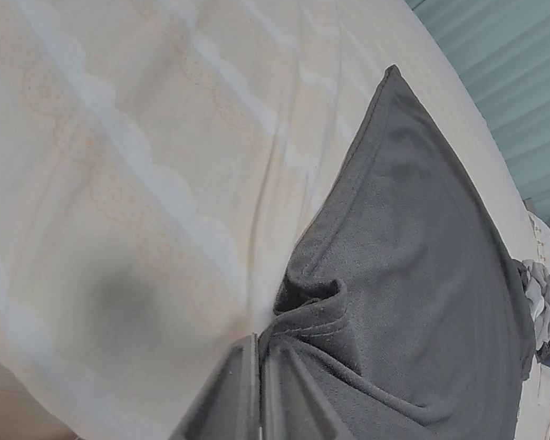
The spot at <204, 172> is at a depth of 5 inches.
Straight-line distance, the spot at <18, 166> to the spot at <445, 378>: 12 inches.
In the depth comparison of the spot at <46, 9> and the spot at <445, 378>, the closer one is the spot at <46, 9>.
How much farther the spot at <478, 52> is than the spot at <18, 166> from the camera: 39 inches.
